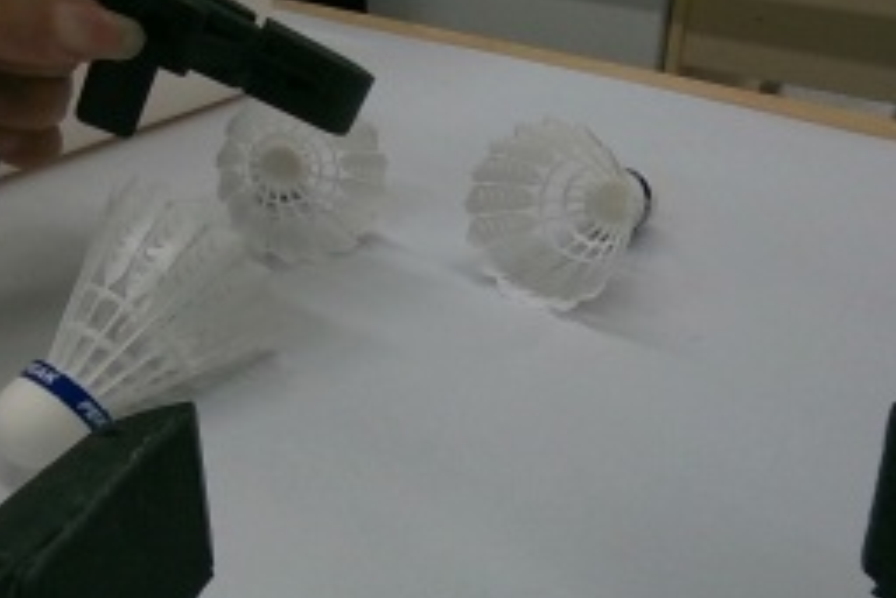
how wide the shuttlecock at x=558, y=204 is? To grasp the shuttlecock at x=558, y=204, the gripper must open about 5.9 centimetres.
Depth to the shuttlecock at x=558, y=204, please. The distance between the lens and the shuttlecock at x=558, y=204 is 25.7 centimetres.
